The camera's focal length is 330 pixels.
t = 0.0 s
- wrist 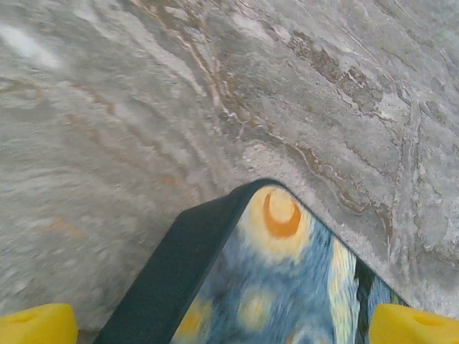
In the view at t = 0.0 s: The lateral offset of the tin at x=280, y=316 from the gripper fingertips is 2.2 cm right.
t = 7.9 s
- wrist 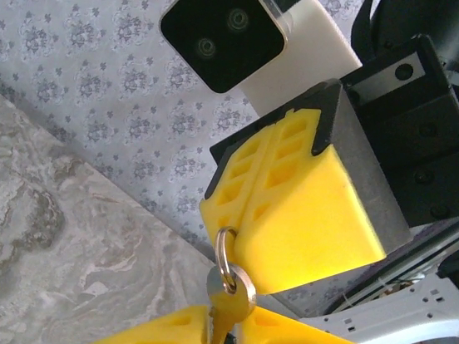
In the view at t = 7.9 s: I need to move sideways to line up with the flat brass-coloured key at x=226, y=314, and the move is 0.1 cm right.
